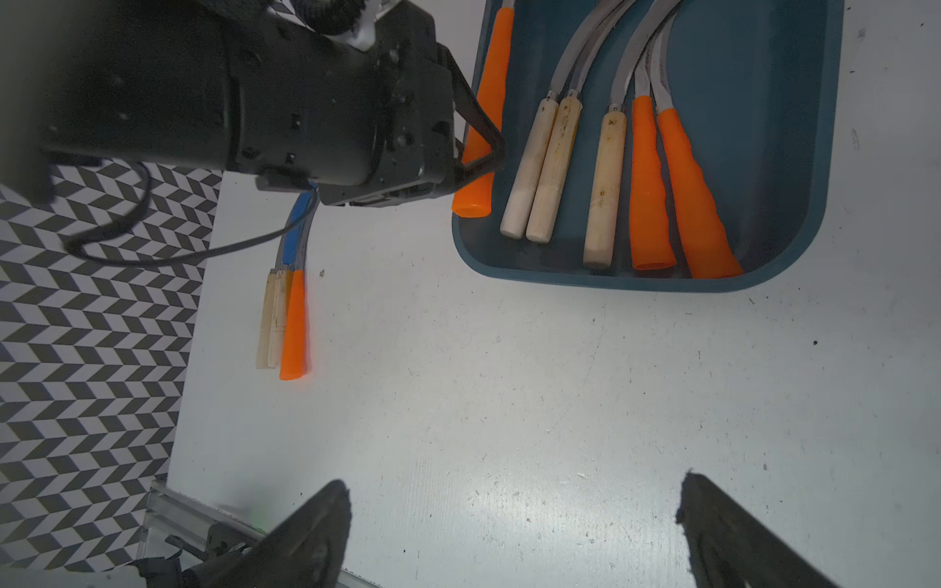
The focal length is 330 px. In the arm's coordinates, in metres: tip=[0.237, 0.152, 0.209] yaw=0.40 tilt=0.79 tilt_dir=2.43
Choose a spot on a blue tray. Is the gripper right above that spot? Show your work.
Blue tray: at (753, 64)
Where the gripper would land: (589, 419)
Error right in the picture ≈ 0.141 m
Error up in the picture ≈ 0.254 m
Picture right, in the arm's axes = (cos(yaw), sin(yaw)) = (cos(0.40), sin(0.40)) = (0.921, 0.389)
Picture up, in the arm's axes = (-sin(yaw), cos(yaw)) = (-0.389, 0.921)
Move = error right × picture right + error up × picture up = 0.141 × (0.921, 0.389) + 0.254 × (-0.389, 0.921) = (0.031, 0.289) m
Target = tip + move = (0.237, 0.152) + (0.031, 0.289) = (0.268, 0.441) m
Length of the move = √(0.031² + 0.289²) = 0.291 m
Lined up (within 0.02 m)? 0.291 ≥ 0.02, so no
